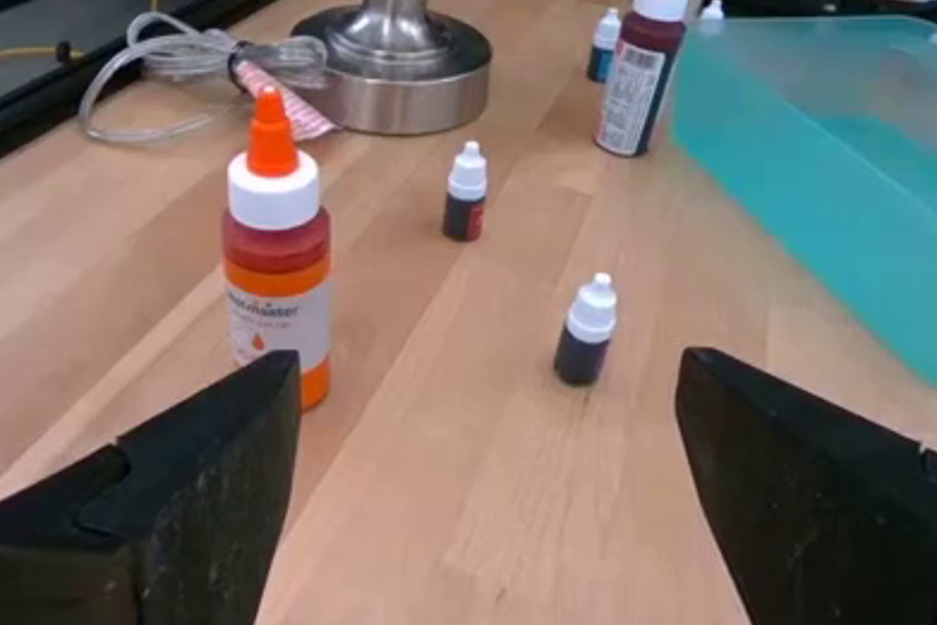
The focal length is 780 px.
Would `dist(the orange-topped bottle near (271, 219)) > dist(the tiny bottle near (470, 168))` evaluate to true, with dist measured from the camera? No
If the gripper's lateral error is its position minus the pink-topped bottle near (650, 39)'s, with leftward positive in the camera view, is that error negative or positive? Positive
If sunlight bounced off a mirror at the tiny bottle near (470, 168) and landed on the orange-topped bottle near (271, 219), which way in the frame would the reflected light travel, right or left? Left
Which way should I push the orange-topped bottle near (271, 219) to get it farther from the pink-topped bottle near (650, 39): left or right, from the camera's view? Left
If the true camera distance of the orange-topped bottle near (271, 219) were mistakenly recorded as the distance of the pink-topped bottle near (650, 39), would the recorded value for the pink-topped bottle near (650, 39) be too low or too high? Too low
